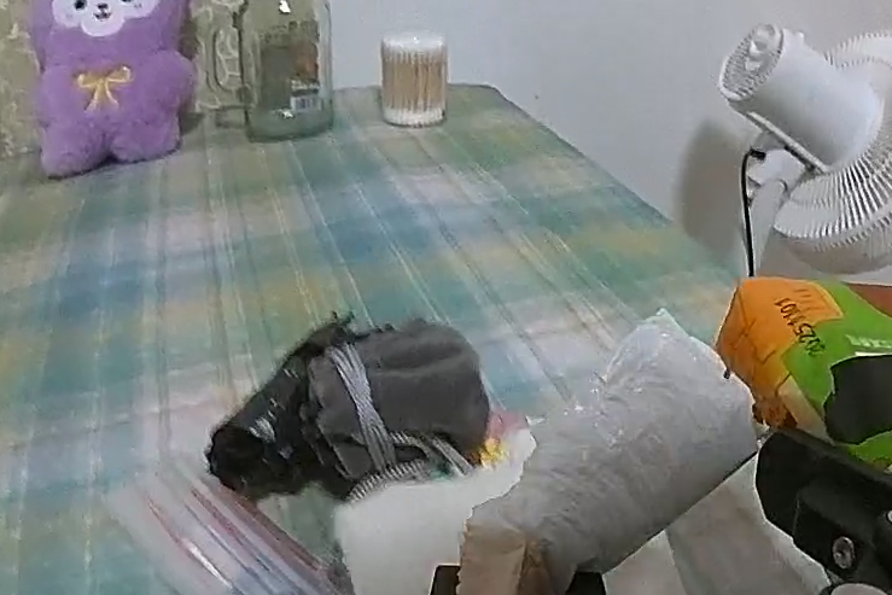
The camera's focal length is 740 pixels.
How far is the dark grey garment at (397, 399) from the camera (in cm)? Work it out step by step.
True span ≈ 5.3 cm
Edge pixels: (309, 418), (482, 381)
Span in pixels = √((482 - 309)² + (418 - 381)²) = 177 px
Distance from the camera = focal length × true span / span in pixels = 740 × 5.3 / 177 = 22.2 cm
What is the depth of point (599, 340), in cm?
34.2
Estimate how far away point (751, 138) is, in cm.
87.5
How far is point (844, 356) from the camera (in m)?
0.14
